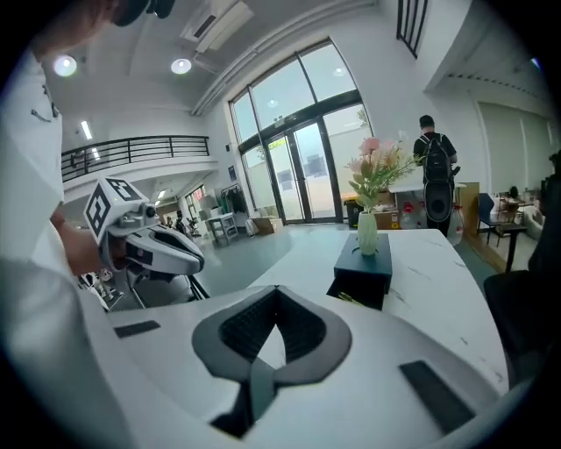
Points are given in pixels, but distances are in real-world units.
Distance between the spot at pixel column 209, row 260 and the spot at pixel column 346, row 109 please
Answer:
Around 441.3 cm.
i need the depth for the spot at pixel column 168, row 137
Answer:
Depth: 298.9 cm.
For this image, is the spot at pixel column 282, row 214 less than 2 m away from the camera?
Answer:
no
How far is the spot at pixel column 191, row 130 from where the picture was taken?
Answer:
That's 361.5 cm.
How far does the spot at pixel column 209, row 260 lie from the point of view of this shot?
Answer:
Approximately 257.0 cm.
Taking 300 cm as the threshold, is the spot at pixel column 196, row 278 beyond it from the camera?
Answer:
no
